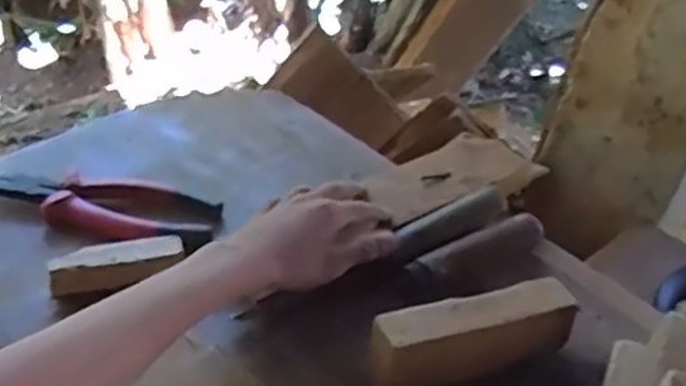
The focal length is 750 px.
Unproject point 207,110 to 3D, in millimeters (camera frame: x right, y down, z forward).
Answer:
(-130, -79, 715)

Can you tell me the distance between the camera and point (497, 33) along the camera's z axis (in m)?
1.058

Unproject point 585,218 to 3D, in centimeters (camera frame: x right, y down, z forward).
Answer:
(27.8, 2.9, 86.1)

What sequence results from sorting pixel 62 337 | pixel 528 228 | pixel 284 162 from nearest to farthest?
pixel 62 337 < pixel 528 228 < pixel 284 162

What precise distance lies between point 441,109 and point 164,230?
0.411 m

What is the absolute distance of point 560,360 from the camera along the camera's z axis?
20.29 inches

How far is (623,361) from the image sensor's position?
0.507 metres

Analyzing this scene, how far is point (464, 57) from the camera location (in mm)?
1065

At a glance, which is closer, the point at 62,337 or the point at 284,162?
the point at 62,337

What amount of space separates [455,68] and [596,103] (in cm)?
31.4

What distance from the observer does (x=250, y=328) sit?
0.514m

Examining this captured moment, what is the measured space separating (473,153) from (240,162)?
20.7 centimetres

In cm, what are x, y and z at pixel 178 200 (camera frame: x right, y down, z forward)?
(-13.3, 0.6, 60.0)

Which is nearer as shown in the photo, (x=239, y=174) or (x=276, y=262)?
(x=276, y=262)

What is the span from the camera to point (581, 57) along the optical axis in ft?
2.561

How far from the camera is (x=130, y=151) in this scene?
66.3 centimetres

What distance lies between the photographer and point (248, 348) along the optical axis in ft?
1.655

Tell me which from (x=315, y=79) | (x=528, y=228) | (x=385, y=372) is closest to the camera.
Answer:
(x=385, y=372)

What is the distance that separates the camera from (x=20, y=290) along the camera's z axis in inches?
21.05

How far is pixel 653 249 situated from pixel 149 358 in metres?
0.523

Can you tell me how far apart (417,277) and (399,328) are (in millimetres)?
95

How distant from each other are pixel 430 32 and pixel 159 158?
0.433 meters

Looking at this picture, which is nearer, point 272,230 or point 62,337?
point 62,337
